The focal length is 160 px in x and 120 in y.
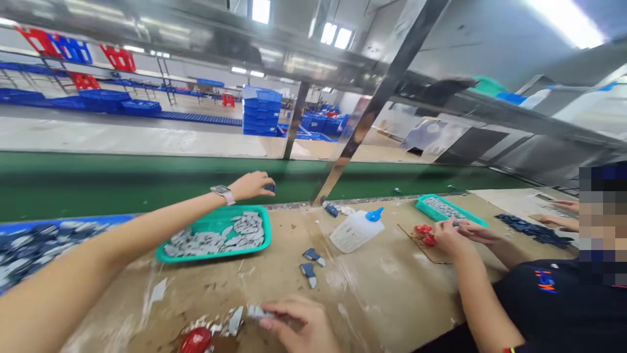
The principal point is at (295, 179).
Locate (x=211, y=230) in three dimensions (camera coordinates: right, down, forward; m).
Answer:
(-0.213, 0.171, 0.397)

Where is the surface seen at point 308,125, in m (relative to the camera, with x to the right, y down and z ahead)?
(0.280, -1.622, 3.558)

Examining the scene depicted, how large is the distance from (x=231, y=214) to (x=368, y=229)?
35.7 centimetres

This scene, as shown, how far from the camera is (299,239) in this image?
42.7 cm

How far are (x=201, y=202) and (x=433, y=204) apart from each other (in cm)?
87.0

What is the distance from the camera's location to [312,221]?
0.493 m

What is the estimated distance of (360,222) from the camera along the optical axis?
34.5cm

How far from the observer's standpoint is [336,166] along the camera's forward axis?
408 mm

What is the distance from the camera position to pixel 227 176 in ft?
2.262

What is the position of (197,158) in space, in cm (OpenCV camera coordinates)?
(-46.2, -12.8, 73.2)

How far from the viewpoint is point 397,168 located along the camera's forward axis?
127.8 centimetres

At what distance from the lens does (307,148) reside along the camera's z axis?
1.073m

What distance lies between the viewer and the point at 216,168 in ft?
2.294

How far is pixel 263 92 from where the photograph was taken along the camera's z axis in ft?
5.198

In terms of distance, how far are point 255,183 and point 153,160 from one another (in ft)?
1.958

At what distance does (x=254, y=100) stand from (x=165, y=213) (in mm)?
1899
